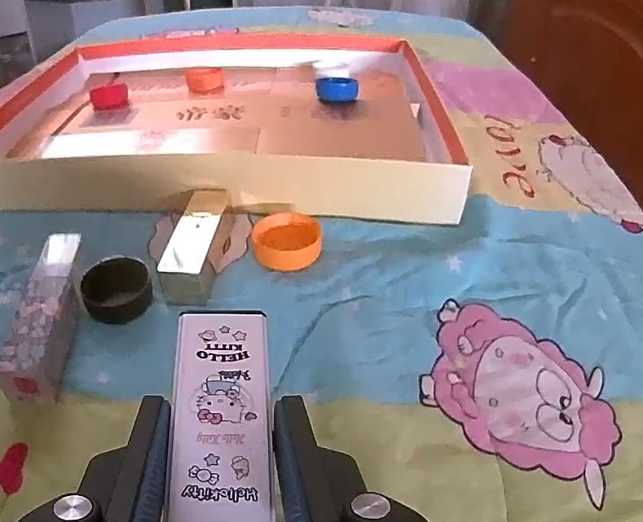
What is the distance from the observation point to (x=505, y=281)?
21.7 cm

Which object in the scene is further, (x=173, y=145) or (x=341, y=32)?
(x=341, y=32)

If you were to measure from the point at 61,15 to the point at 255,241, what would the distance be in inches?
82.44

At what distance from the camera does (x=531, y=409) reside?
0.17 m

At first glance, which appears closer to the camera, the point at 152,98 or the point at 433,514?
the point at 433,514

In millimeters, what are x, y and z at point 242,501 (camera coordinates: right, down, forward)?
(-16, 53, 101)

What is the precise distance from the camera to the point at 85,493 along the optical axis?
0.08m

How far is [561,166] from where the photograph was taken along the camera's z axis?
0.31 metres

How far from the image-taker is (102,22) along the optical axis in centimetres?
181.0

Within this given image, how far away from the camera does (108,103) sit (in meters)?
0.34

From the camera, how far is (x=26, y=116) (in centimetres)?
32.4

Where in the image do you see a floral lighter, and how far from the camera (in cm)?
[38, 329], 16.0 cm

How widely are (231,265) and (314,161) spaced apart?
6.1 centimetres

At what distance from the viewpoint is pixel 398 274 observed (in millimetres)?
214

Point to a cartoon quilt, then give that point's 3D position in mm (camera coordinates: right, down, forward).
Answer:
(521, 399), at (75, 49, 170)

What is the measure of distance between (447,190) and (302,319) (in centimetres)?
9.8

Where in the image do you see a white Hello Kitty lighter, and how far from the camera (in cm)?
(222, 446), 10.9 cm

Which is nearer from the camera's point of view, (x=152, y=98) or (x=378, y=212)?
(x=378, y=212)

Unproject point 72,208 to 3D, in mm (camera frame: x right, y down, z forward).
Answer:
(-133, -30, 246)

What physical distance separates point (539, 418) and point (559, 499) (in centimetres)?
3.2
